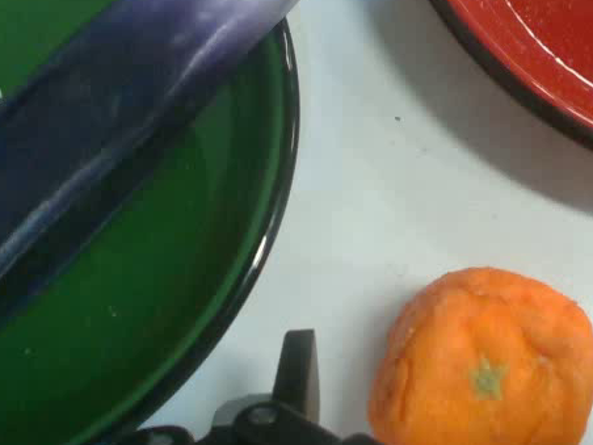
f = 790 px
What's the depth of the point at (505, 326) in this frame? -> 188 millimetres.
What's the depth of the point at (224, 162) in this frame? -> 242 millimetres.
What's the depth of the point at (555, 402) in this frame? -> 183 millimetres.
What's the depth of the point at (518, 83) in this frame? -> 219 millimetres.
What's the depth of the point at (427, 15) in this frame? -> 262 millimetres.
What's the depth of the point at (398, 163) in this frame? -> 249 millimetres.
